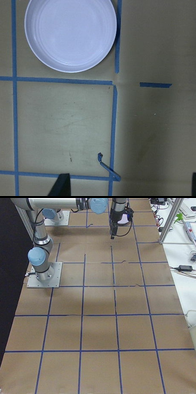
(1) How far forward until the jaws are level with the lavender plate at (x=71, y=34)?
Options: 309 millimetres | 538 millimetres | 102 millimetres | 178 millimetres
Solution: 309 millimetres
(2) If the end effector should aim straight at the lavender plate at (x=71, y=34), what in-plane move is needed?
Options: 116 millimetres to the right; 183 millimetres down | 116 millimetres to the right; 183 millimetres up | 116 millimetres to the left; 183 millimetres down | 116 millimetres to the left; 183 millimetres up
Solution: 116 millimetres to the left; 183 millimetres up
